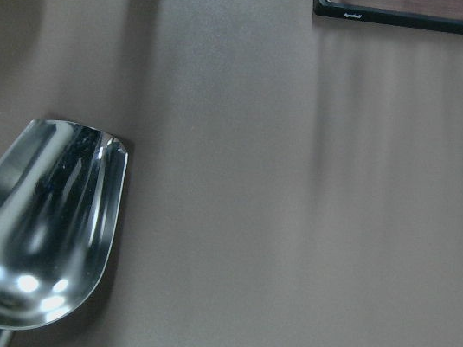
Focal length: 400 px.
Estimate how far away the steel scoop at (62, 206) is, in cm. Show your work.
Physical span ≈ 13.8 cm
Endpoints: (62, 121), (62, 316)
Span in pixels = 316 − 121 = 195 px
Distance = focal length × physical span / span in pixels = 400 × 13.8 / 195 = 28.3 cm
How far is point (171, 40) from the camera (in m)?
0.326
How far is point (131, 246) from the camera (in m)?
0.312
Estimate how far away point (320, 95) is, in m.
0.349
